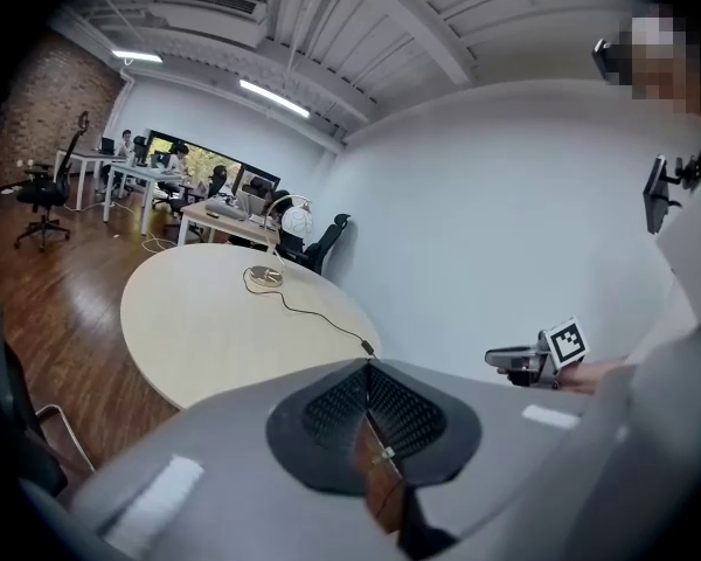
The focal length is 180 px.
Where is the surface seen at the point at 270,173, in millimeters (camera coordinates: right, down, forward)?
(-1734, -2273, 3273)

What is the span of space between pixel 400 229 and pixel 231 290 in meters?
1.162

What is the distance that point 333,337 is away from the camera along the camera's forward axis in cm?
62.8

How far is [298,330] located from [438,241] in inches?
36.60

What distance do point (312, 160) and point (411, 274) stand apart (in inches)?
147.20

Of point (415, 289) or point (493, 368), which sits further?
point (415, 289)

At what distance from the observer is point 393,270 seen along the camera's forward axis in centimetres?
125.7

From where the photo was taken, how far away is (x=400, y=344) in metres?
1.059

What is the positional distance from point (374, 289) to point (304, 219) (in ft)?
2.822

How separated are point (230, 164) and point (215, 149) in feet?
1.526

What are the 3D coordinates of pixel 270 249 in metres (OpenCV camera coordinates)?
(-0.646, -0.247, 1.352)

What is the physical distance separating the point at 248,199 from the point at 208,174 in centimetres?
274.8

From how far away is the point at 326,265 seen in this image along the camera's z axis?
2.161 meters

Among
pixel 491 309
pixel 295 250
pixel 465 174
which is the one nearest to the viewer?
pixel 491 309

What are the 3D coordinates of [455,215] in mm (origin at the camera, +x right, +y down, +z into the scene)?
(633, -395, 935)

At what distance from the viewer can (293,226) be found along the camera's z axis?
648 mm

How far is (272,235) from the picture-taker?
138.3 cm

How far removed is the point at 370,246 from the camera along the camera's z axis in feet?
5.045

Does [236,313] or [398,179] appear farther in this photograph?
[398,179]

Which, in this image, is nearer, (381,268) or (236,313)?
(236,313)

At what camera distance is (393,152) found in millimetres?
1610

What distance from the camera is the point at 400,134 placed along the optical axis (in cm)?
159.0

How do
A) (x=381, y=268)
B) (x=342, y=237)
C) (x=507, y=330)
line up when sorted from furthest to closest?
(x=342, y=237) > (x=381, y=268) > (x=507, y=330)
